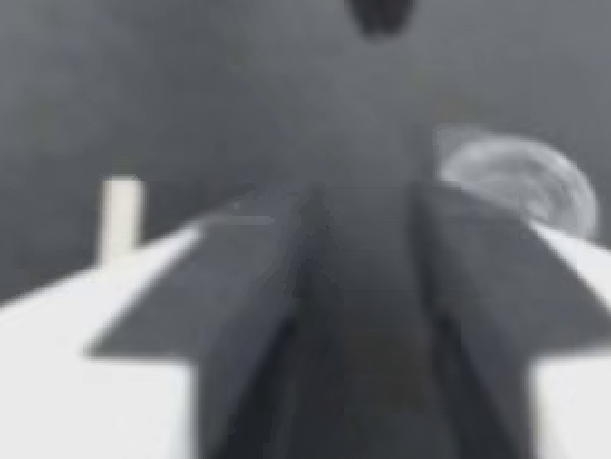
Estimate depth: the point at [267, 142]. I need it in m.
0.359 meters
Report the depth value at the point at [13, 220]. I need it in m.
0.340 meters
Looking at this photo, what's the depth of the point at [372, 292]? I need it in m.
0.330 meters
Based on this photo, what's the distance between the point at [13, 220] and the point at [267, 142]? I need it in m.
0.078 meters
Work out how far the point at [504, 115] is from the camera's viewpoint. I need it in m.
0.369 meters
How far is the point at [71, 120] from where the picture was taken? I need it in m.
0.362 meters
